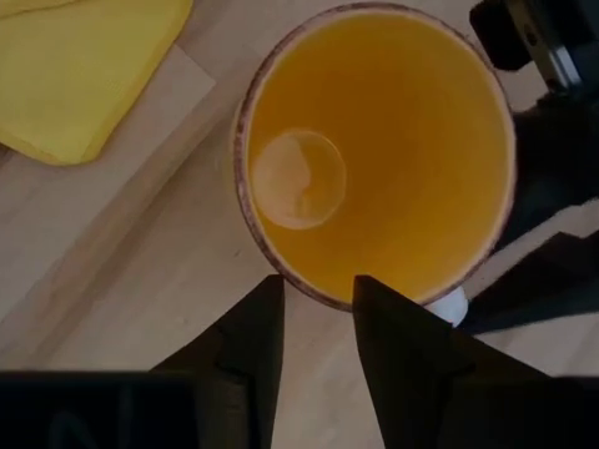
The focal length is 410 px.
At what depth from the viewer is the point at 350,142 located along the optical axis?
0.171 metres

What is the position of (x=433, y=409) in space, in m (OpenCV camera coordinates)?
(0.021, 0.029, 0.062)

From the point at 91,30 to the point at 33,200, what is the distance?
0.258 feet

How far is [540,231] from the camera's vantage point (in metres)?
0.256

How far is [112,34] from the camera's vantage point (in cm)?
17.4

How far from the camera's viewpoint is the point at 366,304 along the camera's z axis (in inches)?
3.58

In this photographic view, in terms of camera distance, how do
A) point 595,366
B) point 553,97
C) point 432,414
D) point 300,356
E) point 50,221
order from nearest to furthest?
point 432,414 < point 553,97 < point 50,221 < point 300,356 < point 595,366

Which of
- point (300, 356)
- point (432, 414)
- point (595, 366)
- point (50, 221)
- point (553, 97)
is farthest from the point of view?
point (595, 366)

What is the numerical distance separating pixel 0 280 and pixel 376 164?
17.1 cm

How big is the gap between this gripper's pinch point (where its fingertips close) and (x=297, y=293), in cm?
10.6

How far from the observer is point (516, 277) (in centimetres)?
17.5

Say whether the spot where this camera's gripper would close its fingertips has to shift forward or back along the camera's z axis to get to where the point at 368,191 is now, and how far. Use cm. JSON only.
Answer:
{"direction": "forward", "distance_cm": 5.9}

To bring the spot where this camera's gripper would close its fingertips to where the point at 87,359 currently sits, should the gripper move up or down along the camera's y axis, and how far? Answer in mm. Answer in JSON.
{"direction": "down", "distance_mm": 43}

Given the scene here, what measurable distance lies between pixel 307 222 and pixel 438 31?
9.4cm

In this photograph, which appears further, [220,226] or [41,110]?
[220,226]

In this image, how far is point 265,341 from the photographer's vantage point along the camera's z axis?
0.070m

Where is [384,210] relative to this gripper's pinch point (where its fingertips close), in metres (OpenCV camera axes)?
(0.026, -0.026, 0.049)

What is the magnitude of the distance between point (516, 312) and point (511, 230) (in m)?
0.034

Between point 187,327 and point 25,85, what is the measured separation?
12.8 centimetres

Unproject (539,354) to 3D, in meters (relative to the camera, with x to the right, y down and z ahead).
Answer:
(0.154, 0.084, 0.262)

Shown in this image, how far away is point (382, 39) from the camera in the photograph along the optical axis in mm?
114

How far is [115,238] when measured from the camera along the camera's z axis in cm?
18.6

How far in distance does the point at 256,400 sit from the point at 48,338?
163 millimetres

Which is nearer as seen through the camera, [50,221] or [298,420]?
[50,221]

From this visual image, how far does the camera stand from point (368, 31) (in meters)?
0.111

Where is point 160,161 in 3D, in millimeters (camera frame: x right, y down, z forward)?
(-66, -30, 190)

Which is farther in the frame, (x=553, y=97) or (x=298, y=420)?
(x=298, y=420)
